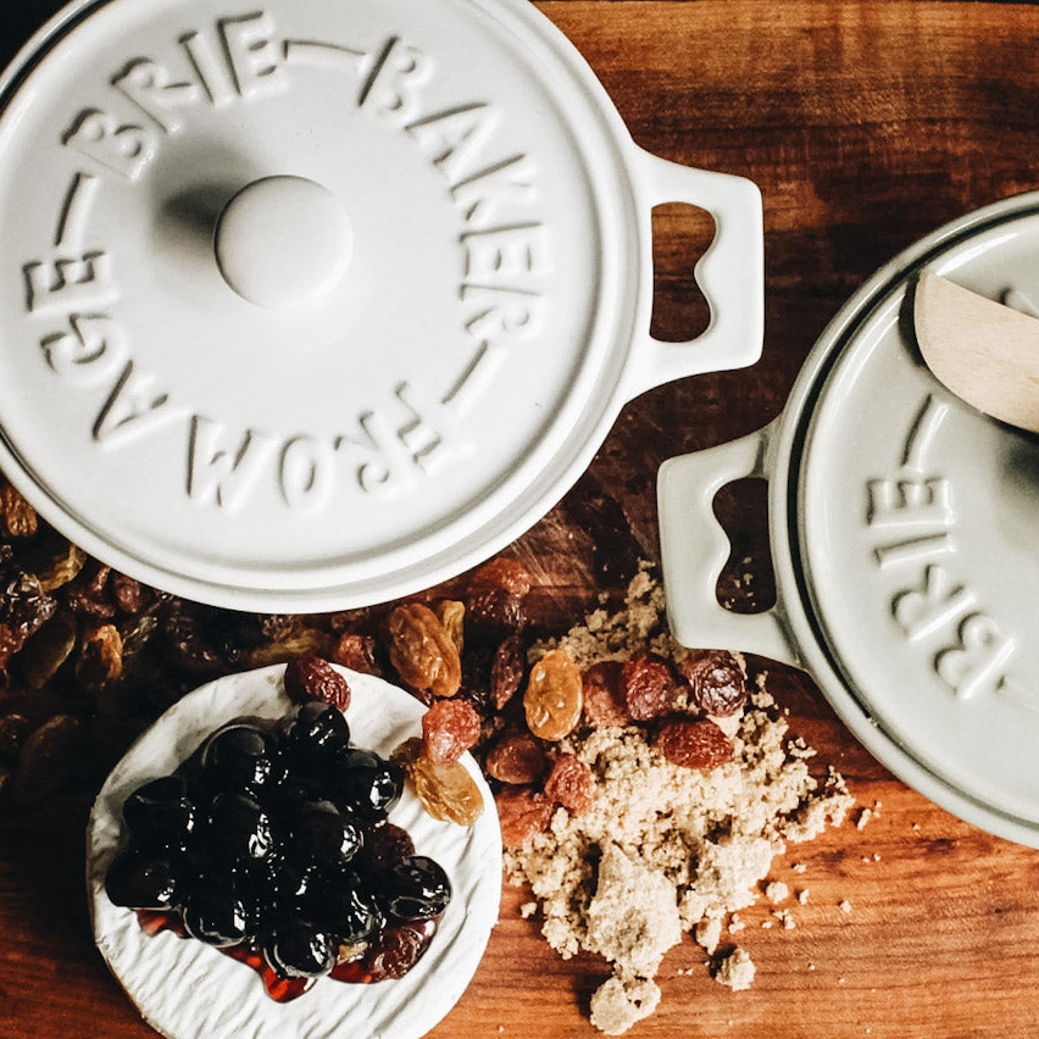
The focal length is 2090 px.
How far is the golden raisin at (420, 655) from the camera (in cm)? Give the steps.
Opposite edges: (424, 604), (424, 690)
True span: about 1.9 cm
Span in pixels = 690 - 604 = 86 px
Depth = focal length * true span / span in pixels = 2090 * 1.9 / 86 = 46.2 cm
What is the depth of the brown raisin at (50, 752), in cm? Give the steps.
Opposite edges: (53, 716), (40, 797)
True span: about 1.8 cm
Span in pixels = sqrt((53 - 40)^2 + (797 - 716)^2) = 82 px
Depth = focal length * true span / span in pixels = 2090 * 1.8 / 82 = 45.9 cm
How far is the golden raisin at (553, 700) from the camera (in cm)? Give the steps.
Opposite edges: (553, 650), (553, 741)
True span: about 2.0 cm
Span in pixels = 741 - 650 = 91 px
Depth = focal length * true span / span in pixels = 2090 * 2.0 / 91 = 45.9 cm
